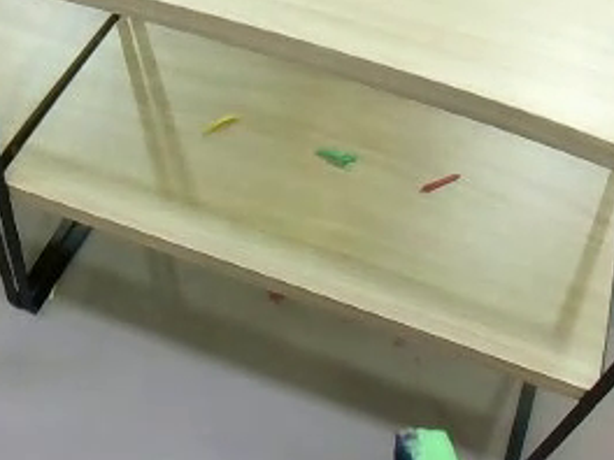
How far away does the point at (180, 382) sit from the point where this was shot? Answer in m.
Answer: 0.626 m
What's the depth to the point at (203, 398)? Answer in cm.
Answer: 62.0 cm
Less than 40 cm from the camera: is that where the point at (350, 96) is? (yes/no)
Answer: no
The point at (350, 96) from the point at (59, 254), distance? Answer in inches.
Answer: 10.7 in
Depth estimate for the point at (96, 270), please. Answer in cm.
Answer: 67.4 cm
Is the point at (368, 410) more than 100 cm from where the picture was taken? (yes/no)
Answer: no
